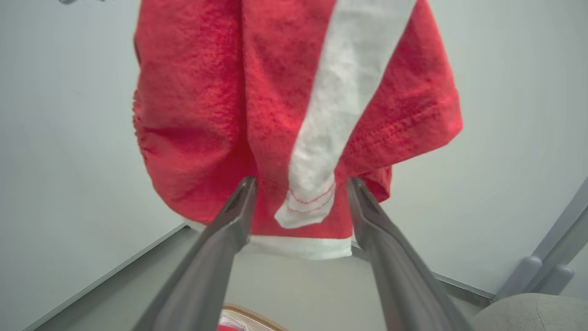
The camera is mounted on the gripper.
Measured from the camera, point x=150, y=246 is 64.5cm away.
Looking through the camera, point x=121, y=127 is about 48.9cm away.
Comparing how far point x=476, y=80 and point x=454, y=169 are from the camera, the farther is point x=454, y=169.
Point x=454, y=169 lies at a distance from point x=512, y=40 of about 28.6cm.
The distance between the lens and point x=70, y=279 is 47.0cm.
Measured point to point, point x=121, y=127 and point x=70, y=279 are 35.7cm apart.
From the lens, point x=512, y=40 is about 41.0cm away.
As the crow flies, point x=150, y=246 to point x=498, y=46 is 97.0cm.
